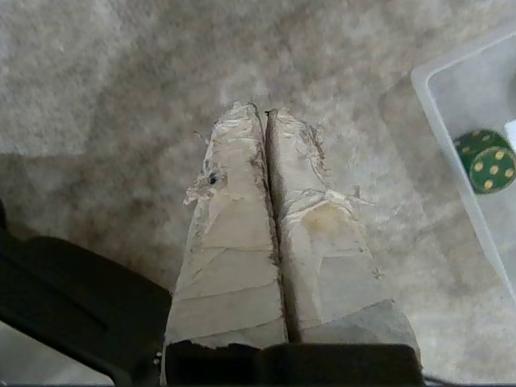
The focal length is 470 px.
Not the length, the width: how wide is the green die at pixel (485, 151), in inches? 1.8 inches
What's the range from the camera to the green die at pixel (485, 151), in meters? 0.446 meters
